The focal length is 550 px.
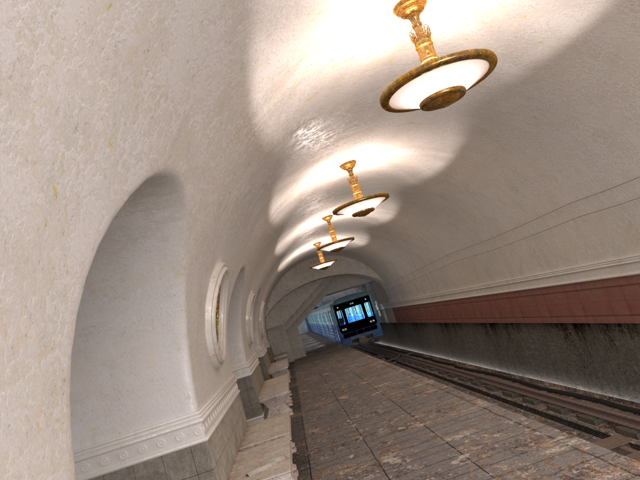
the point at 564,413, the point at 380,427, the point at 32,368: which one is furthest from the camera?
the point at 564,413

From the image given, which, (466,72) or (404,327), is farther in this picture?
(404,327)

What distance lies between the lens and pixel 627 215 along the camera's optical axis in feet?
23.4

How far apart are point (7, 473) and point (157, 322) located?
3134 mm

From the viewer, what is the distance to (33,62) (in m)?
1.68

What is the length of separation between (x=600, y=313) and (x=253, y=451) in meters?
5.73

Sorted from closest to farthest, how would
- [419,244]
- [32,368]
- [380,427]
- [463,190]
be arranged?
[32,368] < [380,427] < [463,190] < [419,244]

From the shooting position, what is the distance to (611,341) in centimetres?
863

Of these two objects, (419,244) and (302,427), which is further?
(419,244)

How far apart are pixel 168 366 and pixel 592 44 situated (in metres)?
4.97

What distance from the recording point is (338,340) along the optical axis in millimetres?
28761

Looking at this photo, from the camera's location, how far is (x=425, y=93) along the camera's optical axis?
4.46 meters

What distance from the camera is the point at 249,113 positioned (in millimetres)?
4604

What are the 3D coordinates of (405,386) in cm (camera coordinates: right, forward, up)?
(154, 1003, -265)

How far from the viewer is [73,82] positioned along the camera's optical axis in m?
1.96

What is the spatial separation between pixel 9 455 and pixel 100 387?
326 cm

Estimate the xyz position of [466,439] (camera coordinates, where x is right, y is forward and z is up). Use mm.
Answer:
(1548, 5856, -2110)

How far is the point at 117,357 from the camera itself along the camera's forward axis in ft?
15.6

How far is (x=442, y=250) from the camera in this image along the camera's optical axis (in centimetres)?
1438

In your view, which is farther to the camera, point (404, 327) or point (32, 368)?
point (404, 327)

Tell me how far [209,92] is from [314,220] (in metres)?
10.5

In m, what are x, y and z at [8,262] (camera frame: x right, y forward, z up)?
(-0.97, 1.73, -0.07)

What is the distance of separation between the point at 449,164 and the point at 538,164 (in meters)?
1.85
